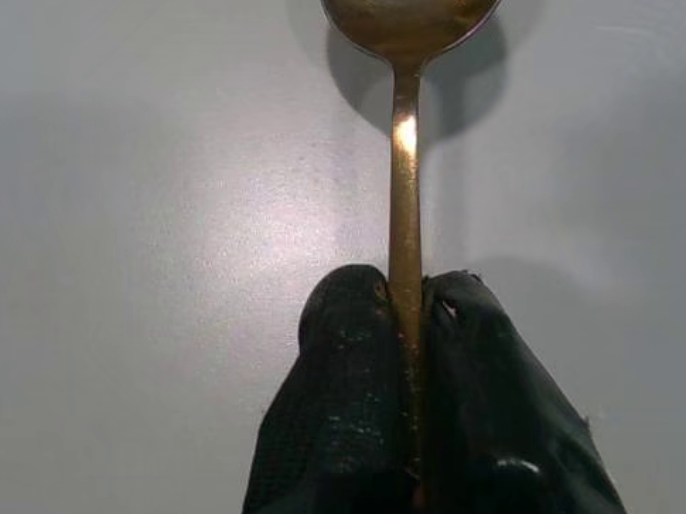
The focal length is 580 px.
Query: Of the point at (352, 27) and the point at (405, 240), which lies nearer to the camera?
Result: point at (405, 240)
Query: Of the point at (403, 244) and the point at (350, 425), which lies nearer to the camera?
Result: point at (350, 425)
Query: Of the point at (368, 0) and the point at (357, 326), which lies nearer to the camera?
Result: point at (357, 326)
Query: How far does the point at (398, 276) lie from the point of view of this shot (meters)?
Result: 0.096
